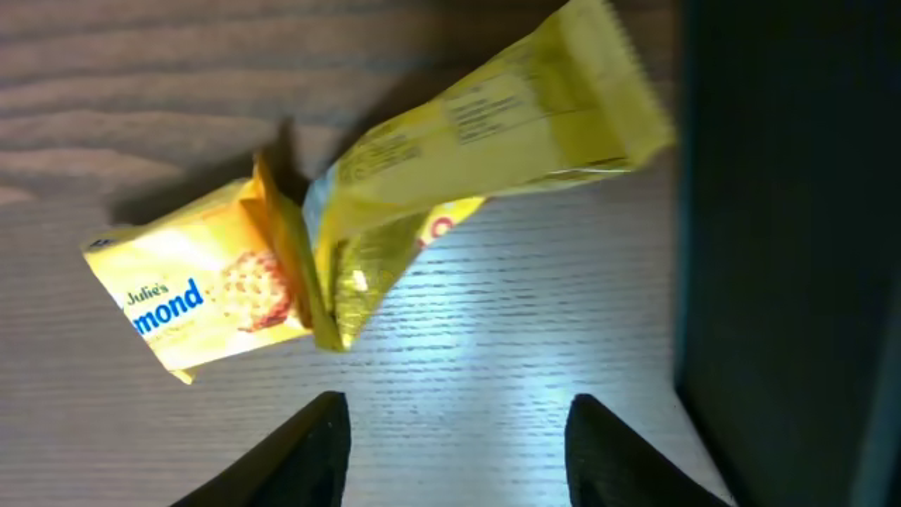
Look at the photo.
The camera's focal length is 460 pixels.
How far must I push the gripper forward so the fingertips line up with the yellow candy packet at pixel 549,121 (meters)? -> Around 0.039 m
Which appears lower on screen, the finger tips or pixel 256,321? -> The finger tips
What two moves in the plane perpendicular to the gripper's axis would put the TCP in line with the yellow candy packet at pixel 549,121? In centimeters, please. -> Right: 2.3 cm, then up: 5.3 cm
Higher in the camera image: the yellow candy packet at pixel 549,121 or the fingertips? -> The yellow candy packet at pixel 549,121
